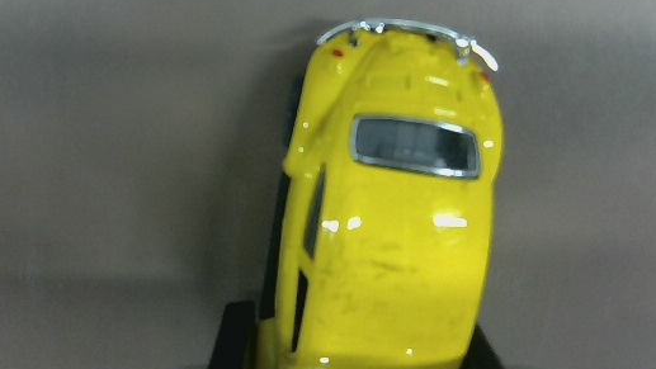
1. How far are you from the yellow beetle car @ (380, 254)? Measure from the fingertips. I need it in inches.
The distance from the fingertips to the yellow beetle car @ (380, 254) is 2.2 in.
